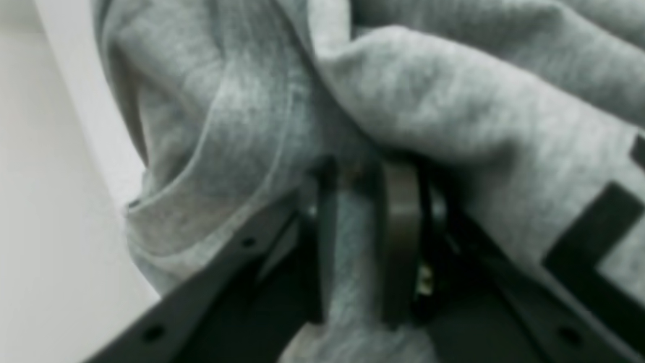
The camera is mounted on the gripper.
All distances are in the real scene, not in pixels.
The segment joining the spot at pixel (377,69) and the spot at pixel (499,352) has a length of 0.06 meters.
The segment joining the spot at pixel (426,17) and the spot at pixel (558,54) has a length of 0.03 meters.
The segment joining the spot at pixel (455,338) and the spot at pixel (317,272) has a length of 0.03 meters.
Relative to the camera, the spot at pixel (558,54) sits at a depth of 0.09 meters.
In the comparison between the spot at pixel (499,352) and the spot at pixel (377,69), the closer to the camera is the spot at pixel (499,352).
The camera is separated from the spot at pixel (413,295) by 0.09 meters.
